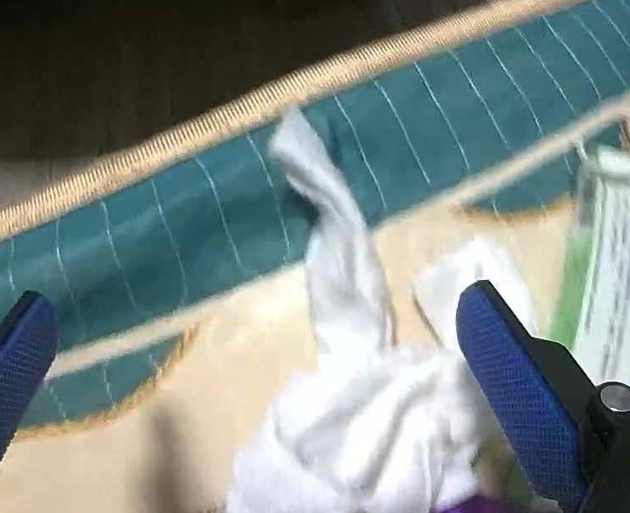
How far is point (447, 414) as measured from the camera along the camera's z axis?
0.138 m

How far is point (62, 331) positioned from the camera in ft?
0.522

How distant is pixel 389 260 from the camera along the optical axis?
17.7cm

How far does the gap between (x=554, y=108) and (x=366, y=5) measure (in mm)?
355

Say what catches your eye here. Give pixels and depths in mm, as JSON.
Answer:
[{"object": "crumpled white tissue", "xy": [360, 429], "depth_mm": 126}, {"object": "rug", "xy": [175, 210], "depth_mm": 167}]

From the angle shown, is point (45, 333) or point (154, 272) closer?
point (45, 333)

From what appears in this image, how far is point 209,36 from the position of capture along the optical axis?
46.6 centimetres

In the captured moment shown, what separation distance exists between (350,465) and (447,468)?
35 mm

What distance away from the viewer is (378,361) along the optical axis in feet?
0.458

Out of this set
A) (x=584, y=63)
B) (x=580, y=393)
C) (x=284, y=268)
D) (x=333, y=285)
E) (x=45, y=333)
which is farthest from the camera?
(x=584, y=63)

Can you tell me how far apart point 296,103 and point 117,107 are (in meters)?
0.322

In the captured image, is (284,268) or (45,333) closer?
(45,333)

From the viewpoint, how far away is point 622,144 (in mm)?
192

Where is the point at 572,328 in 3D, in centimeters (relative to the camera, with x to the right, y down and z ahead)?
(8.5, 2.7, 15.7)

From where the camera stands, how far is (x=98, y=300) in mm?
161

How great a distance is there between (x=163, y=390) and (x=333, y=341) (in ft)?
0.194

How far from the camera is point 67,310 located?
0.522 feet

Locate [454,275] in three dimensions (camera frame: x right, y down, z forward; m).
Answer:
(0.048, 0.008, 0.175)
